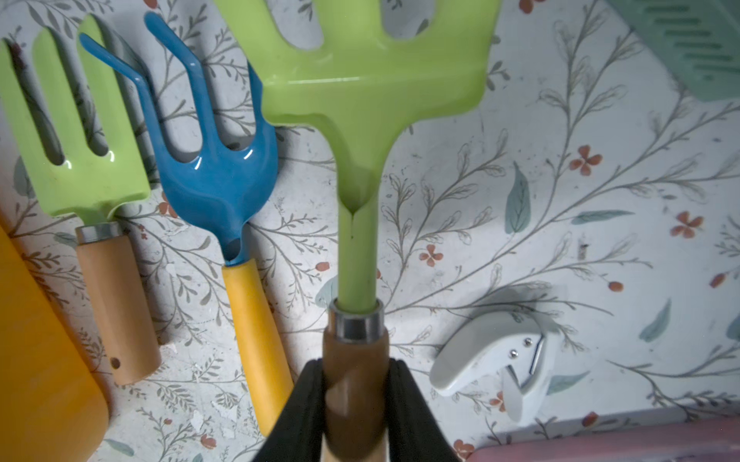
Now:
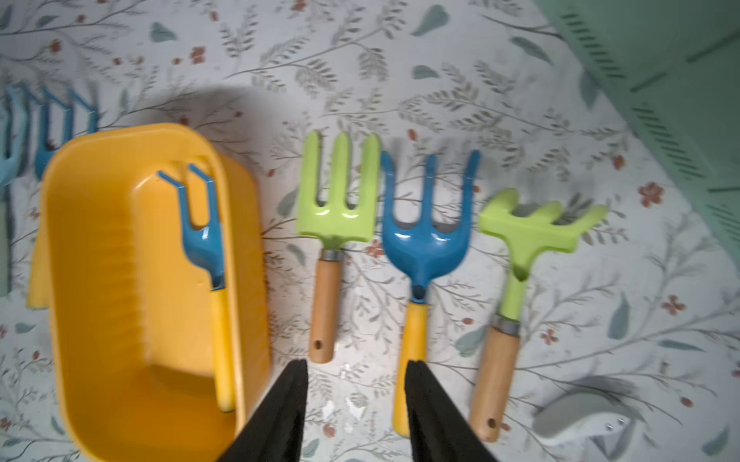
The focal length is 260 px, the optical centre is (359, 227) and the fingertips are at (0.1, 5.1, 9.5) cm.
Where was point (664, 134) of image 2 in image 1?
out of view
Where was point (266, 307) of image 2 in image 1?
[65, 326]
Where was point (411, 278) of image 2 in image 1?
[217, 233]
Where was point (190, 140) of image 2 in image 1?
out of view
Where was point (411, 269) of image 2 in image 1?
[215, 218]
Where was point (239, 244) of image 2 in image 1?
out of view
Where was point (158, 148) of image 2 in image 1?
out of view
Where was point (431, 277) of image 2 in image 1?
[245, 222]
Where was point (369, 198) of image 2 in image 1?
[124, 131]
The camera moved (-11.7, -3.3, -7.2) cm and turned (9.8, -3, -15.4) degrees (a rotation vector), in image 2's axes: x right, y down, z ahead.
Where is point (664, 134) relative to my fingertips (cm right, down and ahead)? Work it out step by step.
Match in image 1: out of view, so can't triangulate
Estimated depth ~ 18.0 cm
Right of the camera ~ 21.2 cm
Down from the camera ~ -6.0 cm
From the fingertips = (right, down, depth) - fingertips = (21.2, -6.0, 18.0) - (0.1, 5.1, 9.5) = (21.1, -11.1, 8.5) cm
If I closed now, would that point be between the fingertips? no
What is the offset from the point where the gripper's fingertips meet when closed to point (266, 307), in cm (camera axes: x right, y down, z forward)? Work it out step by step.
Match in image 1: (65, 326)
Lens distortion: small
With the camera's turn undone = (65, 326) rotated by (-9.8, 3, 15.4) degrees = (59, 290)
Shift in x = 59 - 266 = -207 px
Pixels from centre = 59 - 359 = -300 px
Depth = (focal length * move right - pixels from centre * move ahead) / shift = (260 * (-11.7) - (-300) * (-7.2)) / (-207) = (-3042 - 2160) / (-207) = -5202 / (-207) = 25.1 cm
Right of the camera ~ -9.0 cm
Down from the camera ~ 7.3 cm
From the fingertips = (right, down, depth) - fingertips = (-9.0, 7.3, 25.1) - (0.1, 5.1, 9.5) = (-9.1, 2.2, 15.6) cm
If I closed now, would that point be between the fingertips? no
